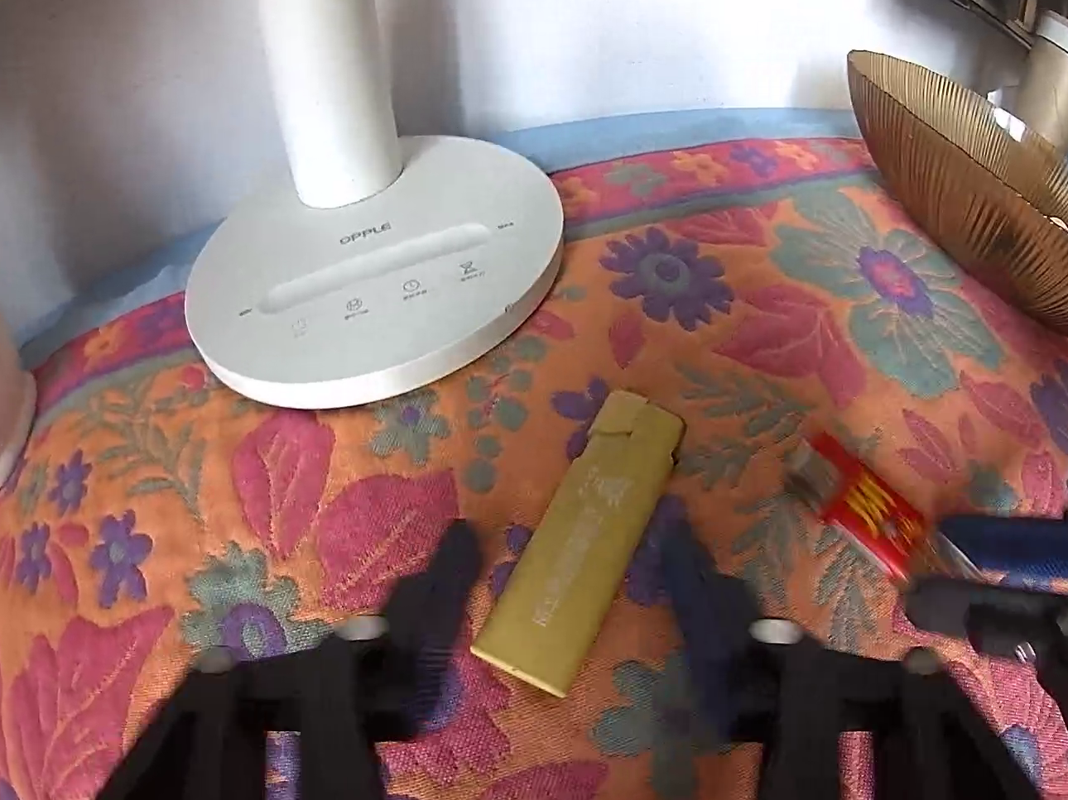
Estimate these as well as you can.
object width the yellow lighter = 2.3 centimetres.
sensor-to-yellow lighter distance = 11.3 centimetres.
